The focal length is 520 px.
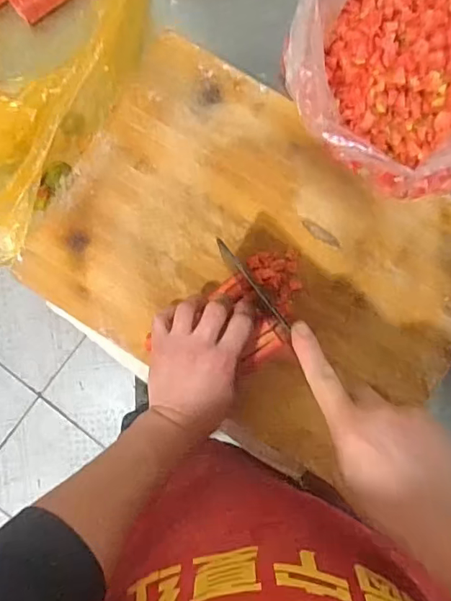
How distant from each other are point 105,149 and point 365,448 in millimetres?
387

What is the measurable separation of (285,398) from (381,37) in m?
0.347

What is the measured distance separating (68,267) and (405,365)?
0.361 m

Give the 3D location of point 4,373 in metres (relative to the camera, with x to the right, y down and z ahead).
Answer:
(-0.591, 0.195, 1.333)

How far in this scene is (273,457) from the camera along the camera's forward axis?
531 mm

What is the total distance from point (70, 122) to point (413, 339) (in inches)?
16.95

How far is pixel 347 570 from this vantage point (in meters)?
0.354

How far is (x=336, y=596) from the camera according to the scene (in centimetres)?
32.3

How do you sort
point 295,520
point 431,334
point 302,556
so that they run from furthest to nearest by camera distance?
point 431,334
point 295,520
point 302,556

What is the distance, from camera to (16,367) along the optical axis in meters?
1.330

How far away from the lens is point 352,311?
1.760 feet

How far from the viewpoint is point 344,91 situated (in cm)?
50.4

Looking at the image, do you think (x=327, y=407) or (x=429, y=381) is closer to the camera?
(x=327, y=407)

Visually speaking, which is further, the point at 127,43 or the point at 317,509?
the point at 127,43

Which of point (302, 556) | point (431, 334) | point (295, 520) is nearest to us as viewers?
point (302, 556)

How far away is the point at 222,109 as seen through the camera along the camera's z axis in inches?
21.58

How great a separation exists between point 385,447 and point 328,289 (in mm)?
215

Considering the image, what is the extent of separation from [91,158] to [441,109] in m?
0.341

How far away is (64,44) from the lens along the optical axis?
0.580m

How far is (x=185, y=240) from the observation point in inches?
21.19

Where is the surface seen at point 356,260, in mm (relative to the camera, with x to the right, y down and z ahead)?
(132, -41, 538)

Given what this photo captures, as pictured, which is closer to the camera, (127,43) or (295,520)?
(295,520)

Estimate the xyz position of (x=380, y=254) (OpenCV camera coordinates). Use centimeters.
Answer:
(15.5, -4.6, 53.6)
